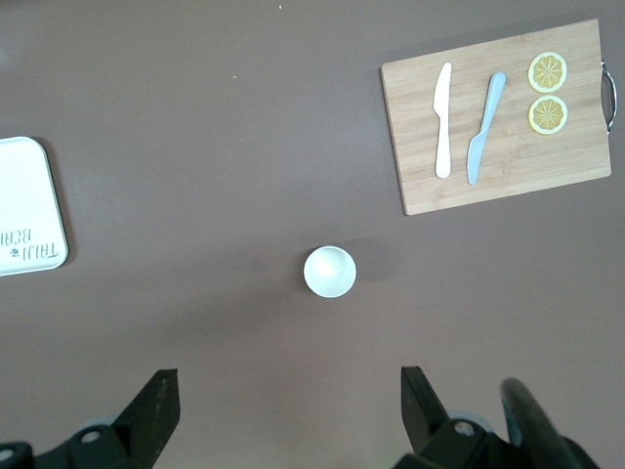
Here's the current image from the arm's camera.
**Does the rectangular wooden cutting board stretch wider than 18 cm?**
Yep.

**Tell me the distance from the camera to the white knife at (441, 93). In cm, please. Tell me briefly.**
The white knife at (441, 93) sits about 58 cm away.

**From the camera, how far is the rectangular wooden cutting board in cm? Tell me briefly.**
I'd say 60 cm.

